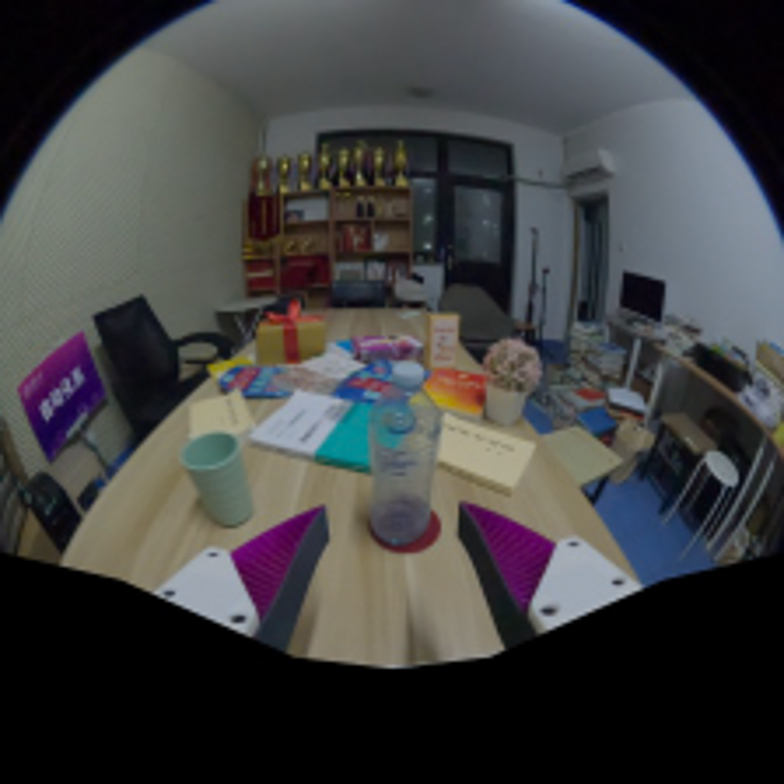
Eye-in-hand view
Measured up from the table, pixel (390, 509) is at 7.2 cm.
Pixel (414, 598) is 0.0 cm above the table.
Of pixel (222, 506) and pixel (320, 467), pixel (320, 467) is lower.
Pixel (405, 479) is 11.7 cm above the table.
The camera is 30.9 cm above the table.
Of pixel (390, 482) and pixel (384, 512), pixel (390, 482) is higher.
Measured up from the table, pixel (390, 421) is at 17.7 cm.
